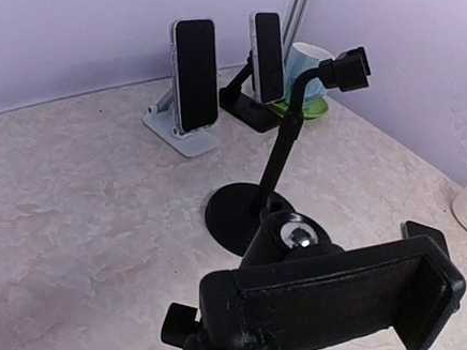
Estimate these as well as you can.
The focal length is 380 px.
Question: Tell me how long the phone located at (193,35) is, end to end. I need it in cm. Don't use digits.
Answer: fifteen centimetres

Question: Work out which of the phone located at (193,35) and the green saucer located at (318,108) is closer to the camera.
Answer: the phone

